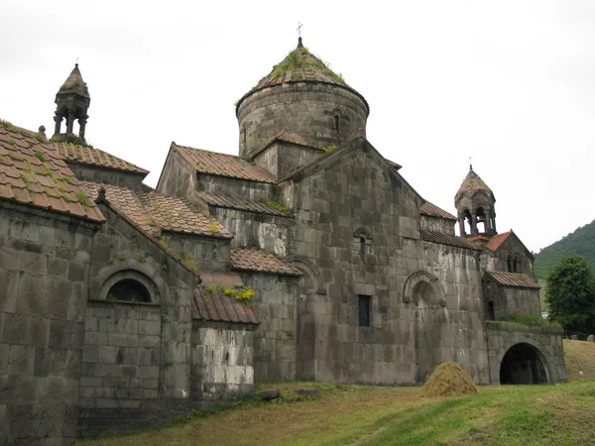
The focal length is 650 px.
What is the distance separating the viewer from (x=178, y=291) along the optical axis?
11758 mm

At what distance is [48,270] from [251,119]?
13863 millimetres

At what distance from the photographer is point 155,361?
36.7ft

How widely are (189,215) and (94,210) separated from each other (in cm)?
704

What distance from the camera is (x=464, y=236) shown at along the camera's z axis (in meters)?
30.7

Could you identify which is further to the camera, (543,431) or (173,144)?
(173,144)

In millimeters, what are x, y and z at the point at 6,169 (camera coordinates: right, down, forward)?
(-3103, -566, 6973)

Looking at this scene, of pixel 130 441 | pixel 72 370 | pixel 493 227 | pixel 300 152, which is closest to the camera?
pixel 72 370

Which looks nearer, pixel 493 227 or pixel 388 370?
pixel 388 370

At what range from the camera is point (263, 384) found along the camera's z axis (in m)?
13.1

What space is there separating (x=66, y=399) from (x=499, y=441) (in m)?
5.08

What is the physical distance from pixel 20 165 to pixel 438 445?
5884 mm

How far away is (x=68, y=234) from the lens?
22.9 ft

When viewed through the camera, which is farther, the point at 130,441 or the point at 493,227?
the point at 493,227

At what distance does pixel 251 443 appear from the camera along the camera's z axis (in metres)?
9.49

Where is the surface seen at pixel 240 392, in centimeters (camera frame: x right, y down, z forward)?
(-104, 310, 1191)

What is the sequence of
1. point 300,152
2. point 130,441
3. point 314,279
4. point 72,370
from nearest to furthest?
point 72,370 < point 130,441 < point 314,279 < point 300,152

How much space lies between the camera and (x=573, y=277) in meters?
35.0

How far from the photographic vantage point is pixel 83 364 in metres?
10.7

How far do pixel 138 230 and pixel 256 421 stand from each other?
13.0ft

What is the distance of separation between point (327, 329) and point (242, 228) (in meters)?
3.04

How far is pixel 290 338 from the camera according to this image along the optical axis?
14023 mm

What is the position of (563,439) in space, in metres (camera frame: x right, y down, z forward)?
(3.29, 2.68, 8.08)
